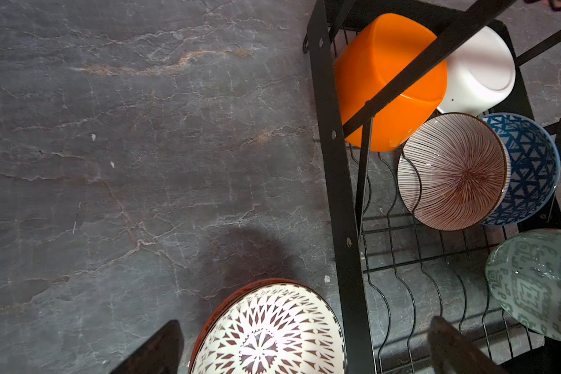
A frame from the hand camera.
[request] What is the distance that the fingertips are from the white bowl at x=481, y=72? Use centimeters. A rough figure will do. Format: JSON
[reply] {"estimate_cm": 34}
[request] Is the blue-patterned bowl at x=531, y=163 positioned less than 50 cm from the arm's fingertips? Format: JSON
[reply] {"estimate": true}
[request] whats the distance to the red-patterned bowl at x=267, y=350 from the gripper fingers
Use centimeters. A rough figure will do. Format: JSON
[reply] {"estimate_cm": 15}
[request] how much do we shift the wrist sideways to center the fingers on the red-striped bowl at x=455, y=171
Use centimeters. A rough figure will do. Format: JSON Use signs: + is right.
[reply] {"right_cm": 17}
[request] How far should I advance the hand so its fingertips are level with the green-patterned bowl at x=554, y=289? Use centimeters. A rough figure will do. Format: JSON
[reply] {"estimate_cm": 13}
